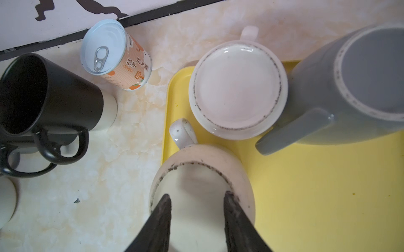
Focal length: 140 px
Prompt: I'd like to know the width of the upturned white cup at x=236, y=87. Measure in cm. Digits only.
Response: 8.0

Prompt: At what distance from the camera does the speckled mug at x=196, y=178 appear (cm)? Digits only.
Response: 10.1

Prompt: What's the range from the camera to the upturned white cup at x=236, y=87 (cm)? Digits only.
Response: 11.6

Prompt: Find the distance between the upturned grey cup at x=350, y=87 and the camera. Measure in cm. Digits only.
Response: 7.9

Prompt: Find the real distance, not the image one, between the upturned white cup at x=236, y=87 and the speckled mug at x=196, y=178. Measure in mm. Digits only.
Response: 73

